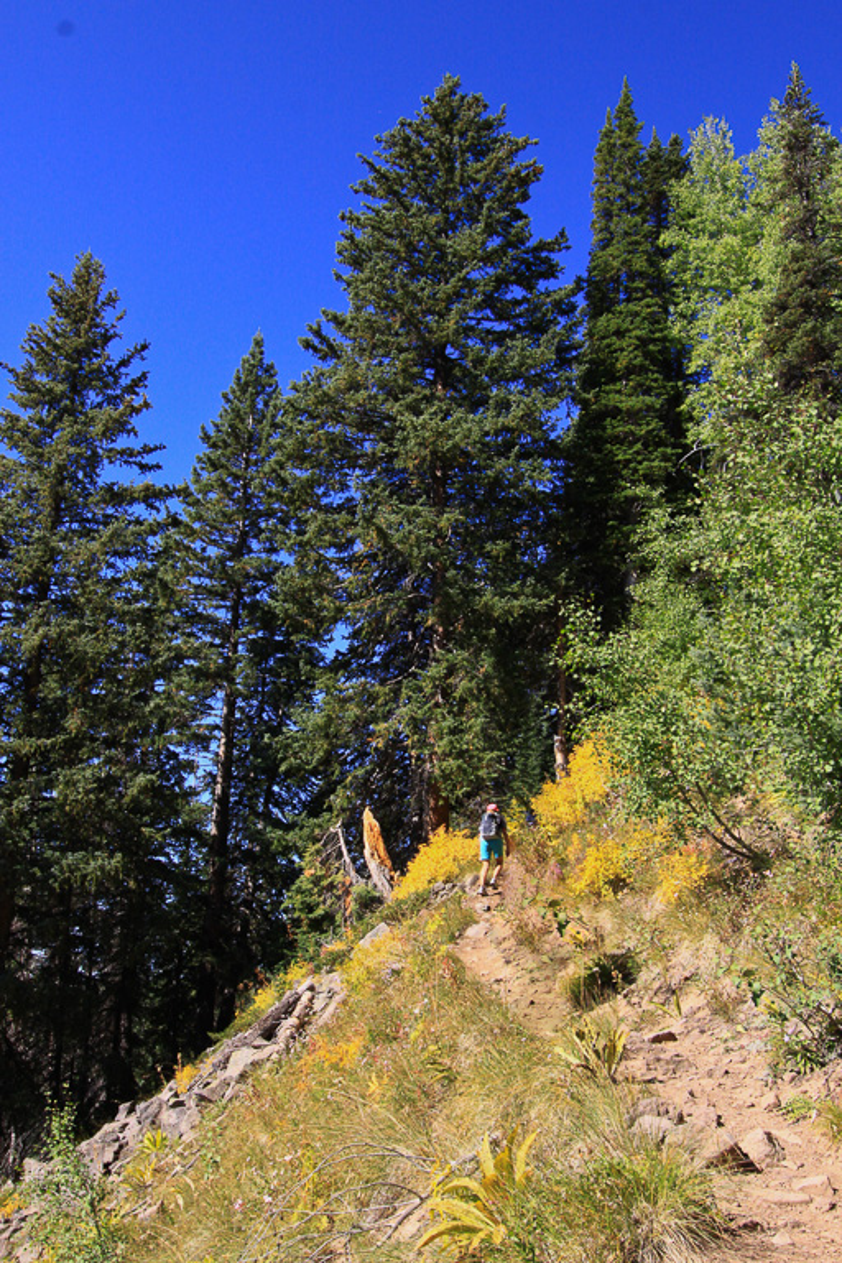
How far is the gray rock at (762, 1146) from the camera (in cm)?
420.7
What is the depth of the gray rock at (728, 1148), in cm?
401.6
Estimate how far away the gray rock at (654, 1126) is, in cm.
421.1
